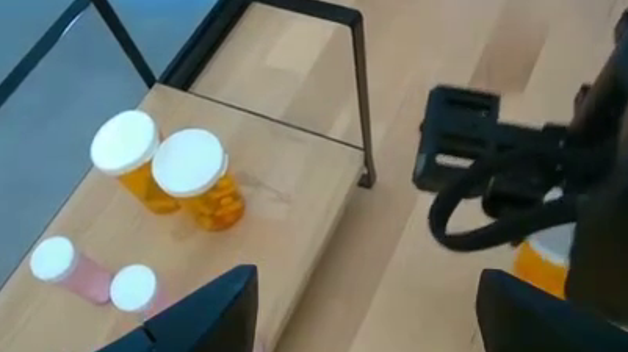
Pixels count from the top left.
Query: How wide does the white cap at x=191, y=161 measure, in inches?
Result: Maybe 1.8 in.
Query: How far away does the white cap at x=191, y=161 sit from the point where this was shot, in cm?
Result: Looks like 31.1 cm.
